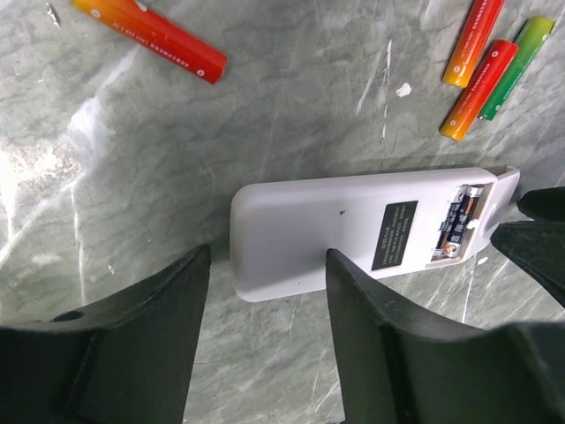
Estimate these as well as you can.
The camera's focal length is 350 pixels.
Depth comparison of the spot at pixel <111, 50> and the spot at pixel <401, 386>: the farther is the spot at pixel <111, 50>.
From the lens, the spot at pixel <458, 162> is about 176 millimeters away.
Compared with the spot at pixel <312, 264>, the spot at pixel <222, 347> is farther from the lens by 35 millimeters.
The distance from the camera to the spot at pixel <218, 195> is 141 millimeters.
